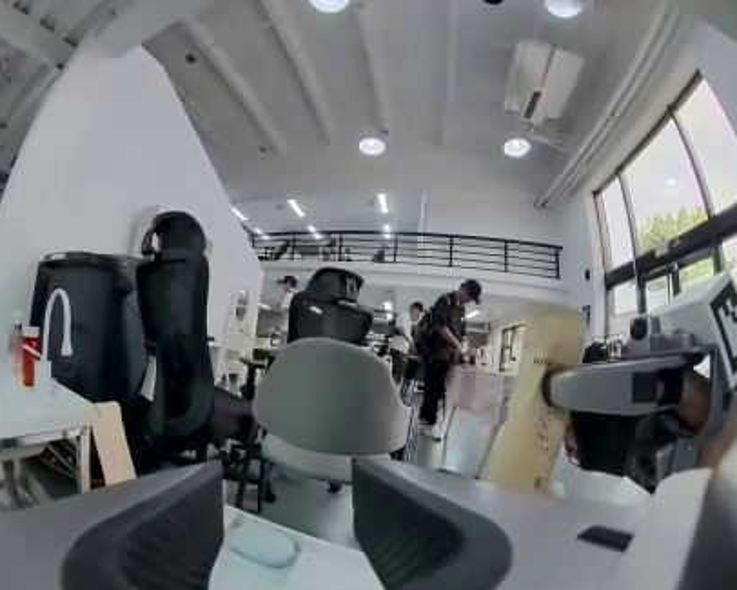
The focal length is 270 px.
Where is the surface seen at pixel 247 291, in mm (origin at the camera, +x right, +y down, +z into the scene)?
(-1946, -92, 4192)

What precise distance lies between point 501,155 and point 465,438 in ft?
21.199

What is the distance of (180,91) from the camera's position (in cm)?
448.2

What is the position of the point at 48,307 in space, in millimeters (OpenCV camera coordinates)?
(-915, 3, 455)

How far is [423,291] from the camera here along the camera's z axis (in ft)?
21.592

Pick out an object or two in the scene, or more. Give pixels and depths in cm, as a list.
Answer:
- pale blue soap dish (264, 545): 25.9 cm

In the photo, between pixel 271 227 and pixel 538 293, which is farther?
pixel 271 227

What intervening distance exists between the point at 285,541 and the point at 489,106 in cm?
694.9

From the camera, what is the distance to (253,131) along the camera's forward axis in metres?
6.069

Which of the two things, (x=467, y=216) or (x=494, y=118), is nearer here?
(x=494, y=118)

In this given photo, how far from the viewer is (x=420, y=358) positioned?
2.971m

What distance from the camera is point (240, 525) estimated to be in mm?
279

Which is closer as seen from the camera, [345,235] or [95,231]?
[95,231]

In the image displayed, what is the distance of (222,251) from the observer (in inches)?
133.38

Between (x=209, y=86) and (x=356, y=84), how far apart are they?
3.095m

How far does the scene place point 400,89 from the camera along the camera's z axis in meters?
5.288

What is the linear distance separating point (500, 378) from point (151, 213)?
3.154 metres

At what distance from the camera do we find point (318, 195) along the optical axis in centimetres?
693.9
